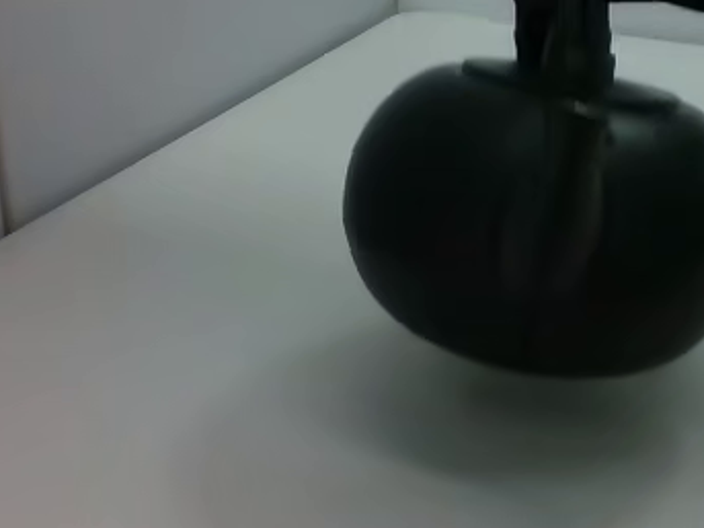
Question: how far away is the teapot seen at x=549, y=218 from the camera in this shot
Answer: 34.7 cm

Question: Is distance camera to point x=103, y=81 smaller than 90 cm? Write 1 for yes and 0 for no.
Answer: 1

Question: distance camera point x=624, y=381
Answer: 44.5 cm

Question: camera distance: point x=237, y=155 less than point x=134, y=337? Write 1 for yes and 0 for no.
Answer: 0

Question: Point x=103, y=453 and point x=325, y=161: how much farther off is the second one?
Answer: 22.1 cm

